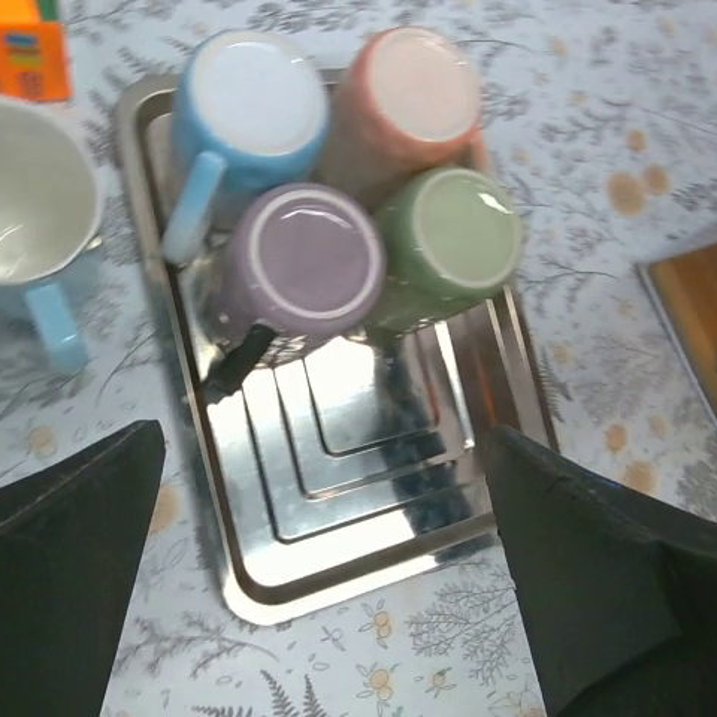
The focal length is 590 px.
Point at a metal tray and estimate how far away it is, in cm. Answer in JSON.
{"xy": [341, 478], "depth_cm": 38.3}
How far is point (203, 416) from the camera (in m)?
0.359
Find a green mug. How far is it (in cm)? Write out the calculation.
Position in the image: (450, 230)
Edges: (408, 183), (456, 312)
Size in pixels = sqrt((456 - 408)**2 + (312 - 183)**2) = 138 px
Real size ~ 7.9 cm
Distance = focal length * real size / size in pixels = 590 * 7.9 / 138 = 33.8 cm
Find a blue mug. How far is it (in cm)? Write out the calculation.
Position in the image: (251, 100)
Edges: (173, 144), (316, 155)
Size in pixels = sqrt((316 - 173)**2 + (155 - 144)**2) = 143 px
Real size ~ 7.6 cm
Distance = focal length * real size / size in pixels = 590 * 7.6 / 143 = 31.4 cm
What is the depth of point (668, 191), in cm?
51.7
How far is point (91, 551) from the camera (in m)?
0.106
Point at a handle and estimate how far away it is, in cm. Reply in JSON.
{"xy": [187, 224], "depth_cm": 31.8}
